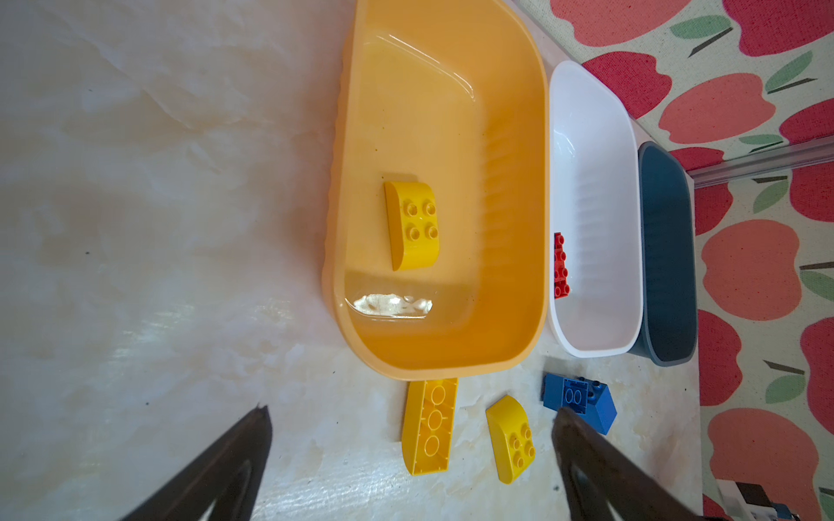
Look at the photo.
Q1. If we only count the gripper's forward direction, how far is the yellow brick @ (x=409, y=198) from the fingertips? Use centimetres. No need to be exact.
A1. ~14 cm

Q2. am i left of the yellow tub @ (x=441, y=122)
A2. yes

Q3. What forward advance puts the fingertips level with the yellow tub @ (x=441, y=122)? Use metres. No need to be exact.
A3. ~0.22 m

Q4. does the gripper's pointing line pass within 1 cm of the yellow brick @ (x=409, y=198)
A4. no

